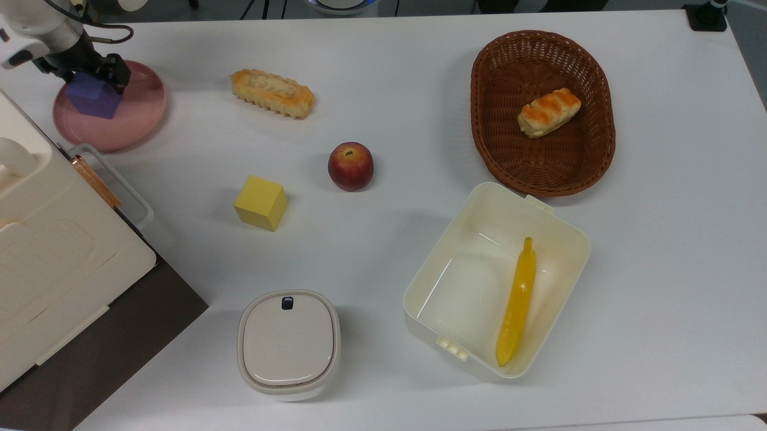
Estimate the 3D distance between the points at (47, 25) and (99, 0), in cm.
10.1
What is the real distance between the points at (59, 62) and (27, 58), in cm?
5.2
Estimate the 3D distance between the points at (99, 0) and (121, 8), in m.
0.027
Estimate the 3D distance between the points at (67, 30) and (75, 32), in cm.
2.0
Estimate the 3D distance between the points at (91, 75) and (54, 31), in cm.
14.4
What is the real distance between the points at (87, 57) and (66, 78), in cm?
12.5
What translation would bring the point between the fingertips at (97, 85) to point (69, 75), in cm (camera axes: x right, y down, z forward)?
-3.6, -1.2, -2.4
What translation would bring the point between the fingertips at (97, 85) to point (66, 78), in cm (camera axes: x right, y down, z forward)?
-3.8, -0.4, -3.1
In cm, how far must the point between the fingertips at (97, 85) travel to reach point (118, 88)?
5.1
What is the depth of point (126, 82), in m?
0.907
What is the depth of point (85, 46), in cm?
82.5
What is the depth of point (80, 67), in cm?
86.1
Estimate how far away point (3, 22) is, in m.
0.745
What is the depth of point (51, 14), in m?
0.723
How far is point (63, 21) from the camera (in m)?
0.745
